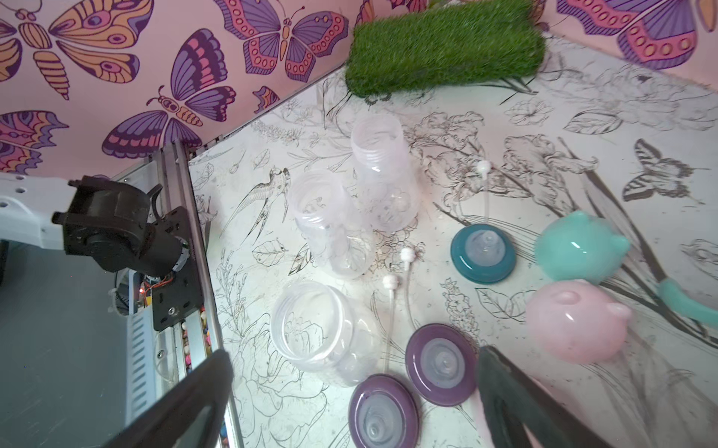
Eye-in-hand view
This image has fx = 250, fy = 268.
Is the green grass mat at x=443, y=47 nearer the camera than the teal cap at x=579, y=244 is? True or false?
False.
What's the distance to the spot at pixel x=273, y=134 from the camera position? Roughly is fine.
Approx. 517 millimetres.
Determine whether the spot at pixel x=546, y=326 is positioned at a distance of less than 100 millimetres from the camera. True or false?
False.
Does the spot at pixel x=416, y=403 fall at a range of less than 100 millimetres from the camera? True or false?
False.
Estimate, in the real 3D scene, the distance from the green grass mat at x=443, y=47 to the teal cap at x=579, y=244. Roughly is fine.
Approx. 378 millimetres.
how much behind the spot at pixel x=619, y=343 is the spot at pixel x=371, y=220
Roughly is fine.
Approx. 126 millimetres.
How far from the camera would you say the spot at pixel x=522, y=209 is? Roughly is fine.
Approx. 318 millimetres.
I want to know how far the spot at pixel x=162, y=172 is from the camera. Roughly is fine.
Approx. 546 millimetres.
